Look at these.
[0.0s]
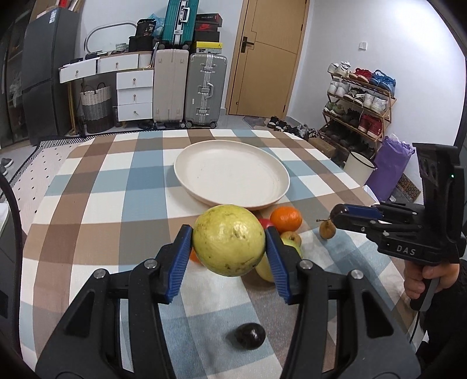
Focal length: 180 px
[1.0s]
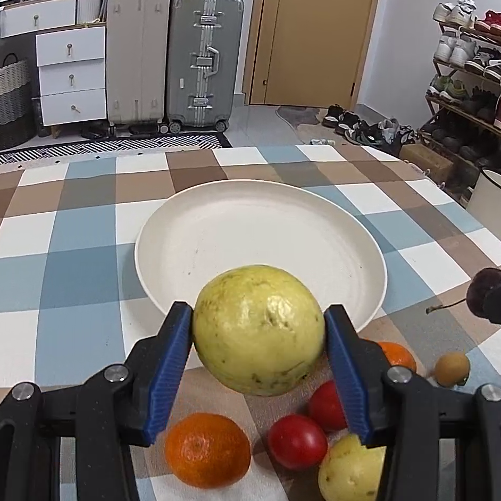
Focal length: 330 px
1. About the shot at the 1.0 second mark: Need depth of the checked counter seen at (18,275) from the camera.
about 21.8 centimetres
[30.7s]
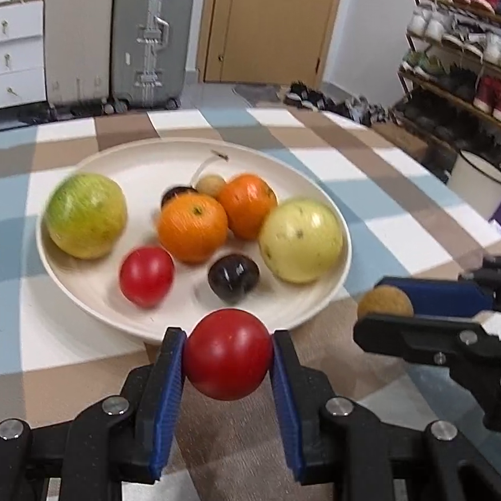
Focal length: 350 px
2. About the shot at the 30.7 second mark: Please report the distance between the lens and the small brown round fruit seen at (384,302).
about 14.1 centimetres
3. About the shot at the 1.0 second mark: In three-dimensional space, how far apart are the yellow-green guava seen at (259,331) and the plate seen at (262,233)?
about 20.4 centimetres
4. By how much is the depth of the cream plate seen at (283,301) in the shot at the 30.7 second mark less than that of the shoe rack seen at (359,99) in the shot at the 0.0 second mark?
88.4 centimetres
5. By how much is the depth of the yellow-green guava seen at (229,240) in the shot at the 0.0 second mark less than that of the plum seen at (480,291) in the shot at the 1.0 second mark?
3.5 centimetres
